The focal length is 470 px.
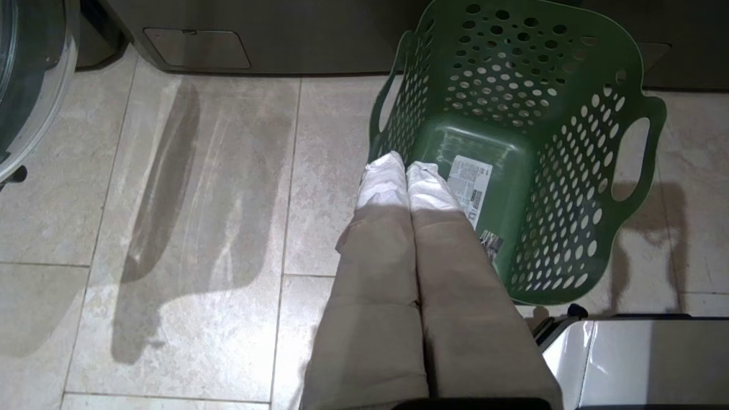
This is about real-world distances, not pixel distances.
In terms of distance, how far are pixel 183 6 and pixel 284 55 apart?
0.187m

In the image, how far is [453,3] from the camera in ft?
2.009

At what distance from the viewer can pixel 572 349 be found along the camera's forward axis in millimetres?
517

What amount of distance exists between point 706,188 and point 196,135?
926 millimetres

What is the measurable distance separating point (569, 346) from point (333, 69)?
2.024 ft

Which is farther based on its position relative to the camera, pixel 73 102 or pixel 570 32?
pixel 73 102

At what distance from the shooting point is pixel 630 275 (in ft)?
2.585

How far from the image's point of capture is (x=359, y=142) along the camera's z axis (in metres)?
0.868

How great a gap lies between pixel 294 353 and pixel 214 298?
16.1cm

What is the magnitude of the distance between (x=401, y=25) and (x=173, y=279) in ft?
1.863

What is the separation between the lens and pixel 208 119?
0.877 metres

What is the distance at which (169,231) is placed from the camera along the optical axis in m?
0.810

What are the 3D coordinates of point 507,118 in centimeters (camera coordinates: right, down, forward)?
(24.8, -15.1, 81.5)

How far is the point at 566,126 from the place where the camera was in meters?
0.721

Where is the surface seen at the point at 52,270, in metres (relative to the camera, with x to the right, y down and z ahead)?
(-0.529, 0.110, 0.787)

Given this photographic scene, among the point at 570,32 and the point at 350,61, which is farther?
the point at 350,61

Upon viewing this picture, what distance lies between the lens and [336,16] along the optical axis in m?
0.737

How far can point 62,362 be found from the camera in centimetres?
74.6

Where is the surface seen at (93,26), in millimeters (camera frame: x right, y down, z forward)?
(-474, -312, 804)

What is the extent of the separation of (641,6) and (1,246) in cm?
109.9
